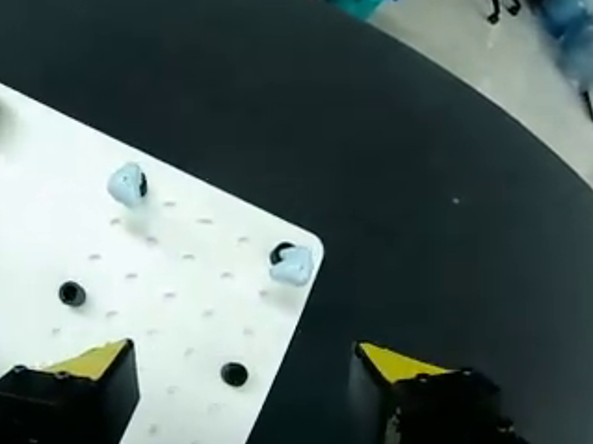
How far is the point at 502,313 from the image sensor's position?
24.1 centimetres

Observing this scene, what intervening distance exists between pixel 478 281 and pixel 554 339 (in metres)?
0.10

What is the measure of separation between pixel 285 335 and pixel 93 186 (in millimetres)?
119

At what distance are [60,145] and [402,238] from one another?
200 millimetres

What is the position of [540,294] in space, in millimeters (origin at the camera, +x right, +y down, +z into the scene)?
(191, 58, 260)

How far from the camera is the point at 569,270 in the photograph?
282 mm

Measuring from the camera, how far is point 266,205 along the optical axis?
0.21 meters

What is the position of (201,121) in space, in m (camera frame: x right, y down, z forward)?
(-0.053, -0.057, 0.212)

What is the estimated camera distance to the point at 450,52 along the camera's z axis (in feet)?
5.10

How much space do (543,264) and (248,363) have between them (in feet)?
0.80

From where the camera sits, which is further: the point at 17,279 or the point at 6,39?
the point at 6,39

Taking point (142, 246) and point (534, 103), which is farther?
point (534, 103)

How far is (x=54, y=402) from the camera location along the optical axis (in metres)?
0.06

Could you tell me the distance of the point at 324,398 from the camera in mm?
186

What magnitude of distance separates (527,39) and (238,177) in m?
2.49

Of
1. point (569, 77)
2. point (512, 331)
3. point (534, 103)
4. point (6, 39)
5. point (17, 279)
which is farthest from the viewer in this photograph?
point (569, 77)

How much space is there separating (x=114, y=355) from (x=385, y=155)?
8.00 inches

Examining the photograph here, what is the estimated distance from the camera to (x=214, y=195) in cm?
19.3

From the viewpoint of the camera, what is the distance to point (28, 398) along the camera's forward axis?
5.9 cm

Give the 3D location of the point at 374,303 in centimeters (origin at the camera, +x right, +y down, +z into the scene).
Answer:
(4.4, 4.5, 21.2)

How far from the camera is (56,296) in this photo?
0.15m

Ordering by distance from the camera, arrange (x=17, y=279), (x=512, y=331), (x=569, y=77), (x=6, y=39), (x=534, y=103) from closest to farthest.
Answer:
(x=17, y=279)
(x=6, y=39)
(x=512, y=331)
(x=534, y=103)
(x=569, y=77)

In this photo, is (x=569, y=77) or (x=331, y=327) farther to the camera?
(x=569, y=77)
